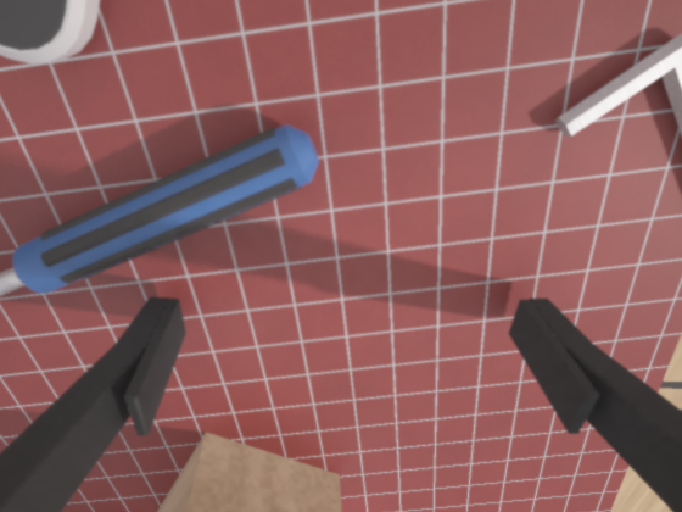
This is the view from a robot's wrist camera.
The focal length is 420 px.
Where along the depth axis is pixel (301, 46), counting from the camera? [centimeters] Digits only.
7.6
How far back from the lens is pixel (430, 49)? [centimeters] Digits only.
7.8
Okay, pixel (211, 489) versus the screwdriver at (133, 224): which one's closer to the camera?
screwdriver at (133, 224)
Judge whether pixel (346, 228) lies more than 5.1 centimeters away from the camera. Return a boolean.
True
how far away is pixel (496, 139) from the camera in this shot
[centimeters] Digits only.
8.7
